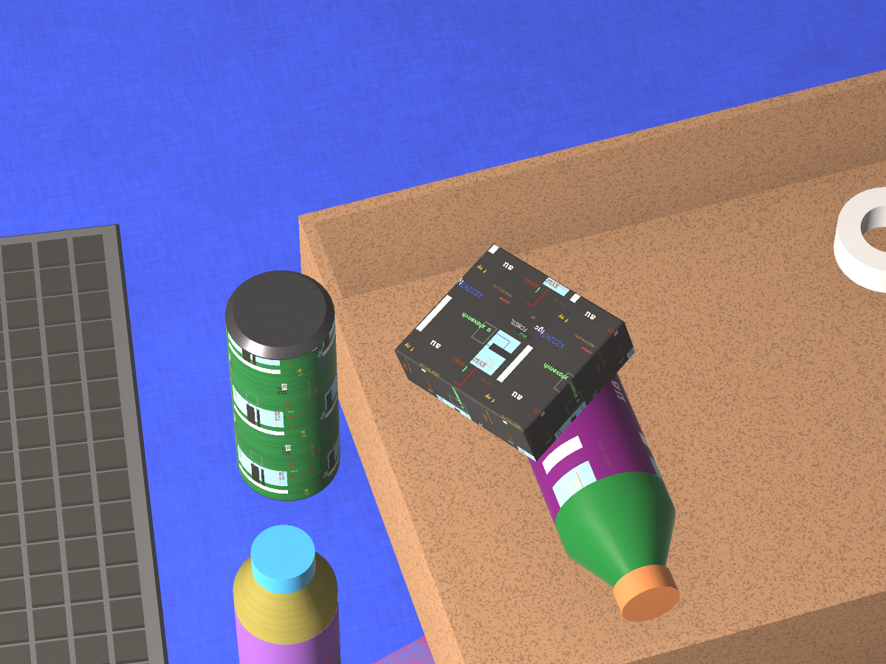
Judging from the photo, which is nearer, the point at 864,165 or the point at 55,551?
the point at 55,551

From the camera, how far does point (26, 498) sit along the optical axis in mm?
1664

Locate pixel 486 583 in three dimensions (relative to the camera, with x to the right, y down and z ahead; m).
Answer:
(0.022, 0.126, 1.650)

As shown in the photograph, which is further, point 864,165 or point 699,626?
point 864,165

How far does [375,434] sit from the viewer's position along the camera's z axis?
64.12 inches

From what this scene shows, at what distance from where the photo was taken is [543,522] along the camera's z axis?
1.671 metres

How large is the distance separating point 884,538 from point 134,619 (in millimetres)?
380

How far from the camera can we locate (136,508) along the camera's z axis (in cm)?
166.5

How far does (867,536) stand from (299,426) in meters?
0.294

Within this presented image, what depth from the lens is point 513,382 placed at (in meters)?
1.621

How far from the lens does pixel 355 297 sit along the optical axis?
1.753 m

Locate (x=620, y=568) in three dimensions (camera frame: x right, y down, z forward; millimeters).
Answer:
(87, 115, 1609)

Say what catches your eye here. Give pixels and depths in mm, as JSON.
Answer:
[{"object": "can", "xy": [283, 384], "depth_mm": 1595}, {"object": "box", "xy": [515, 351], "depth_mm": 1631}]

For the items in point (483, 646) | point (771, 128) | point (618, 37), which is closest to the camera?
point (483, 646)

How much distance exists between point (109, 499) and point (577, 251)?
0.292 m

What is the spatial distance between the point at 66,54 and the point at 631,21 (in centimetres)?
32.1

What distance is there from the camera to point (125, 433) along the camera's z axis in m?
1.691

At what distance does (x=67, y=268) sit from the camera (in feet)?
5.738
